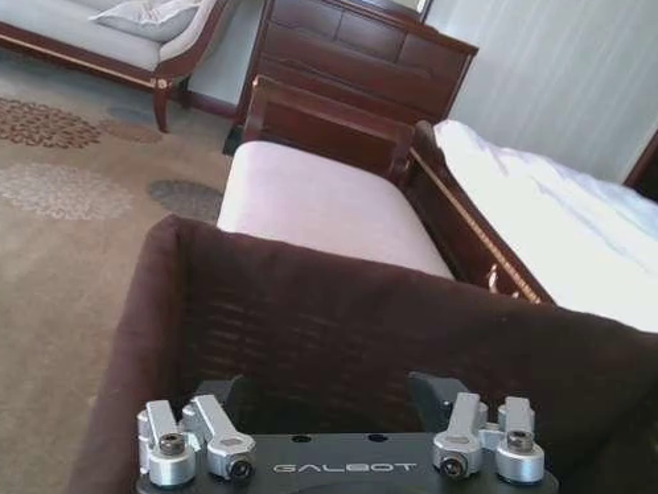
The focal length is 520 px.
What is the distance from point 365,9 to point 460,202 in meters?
1.864

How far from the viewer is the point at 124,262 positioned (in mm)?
1432

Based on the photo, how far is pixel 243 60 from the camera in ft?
10.145

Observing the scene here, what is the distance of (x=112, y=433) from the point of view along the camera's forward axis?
0.176m

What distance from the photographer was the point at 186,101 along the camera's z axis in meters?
3.148

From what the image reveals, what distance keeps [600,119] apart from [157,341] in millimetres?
3896

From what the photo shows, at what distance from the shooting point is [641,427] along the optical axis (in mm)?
411

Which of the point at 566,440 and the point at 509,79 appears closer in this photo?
the point at 566,440

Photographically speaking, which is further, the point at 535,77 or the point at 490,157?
the point at 535,77

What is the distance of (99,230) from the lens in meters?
1.533

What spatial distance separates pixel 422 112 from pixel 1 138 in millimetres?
2036

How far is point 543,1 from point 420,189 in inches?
94.10

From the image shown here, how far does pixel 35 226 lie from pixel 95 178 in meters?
0.447

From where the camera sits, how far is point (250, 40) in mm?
3043

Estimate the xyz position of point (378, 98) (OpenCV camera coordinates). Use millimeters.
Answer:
(264, -801, 2866)

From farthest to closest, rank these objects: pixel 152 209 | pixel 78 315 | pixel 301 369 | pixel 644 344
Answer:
pixel 152 209 → pixel 78 315 → pixel 644 344 → pixel 301 369

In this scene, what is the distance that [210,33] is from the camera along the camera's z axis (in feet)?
7.924

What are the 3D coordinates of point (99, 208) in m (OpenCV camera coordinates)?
(-0.745, -0.127, 1.657)

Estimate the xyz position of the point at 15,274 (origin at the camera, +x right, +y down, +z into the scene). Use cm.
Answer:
(-76.0, 6.5, 121.3)

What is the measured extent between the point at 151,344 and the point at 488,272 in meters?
0.833

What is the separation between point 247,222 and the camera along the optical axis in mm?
895

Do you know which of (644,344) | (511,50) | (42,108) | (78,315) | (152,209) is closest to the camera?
(644,344)

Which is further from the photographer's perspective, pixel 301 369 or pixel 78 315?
pixel 78 315
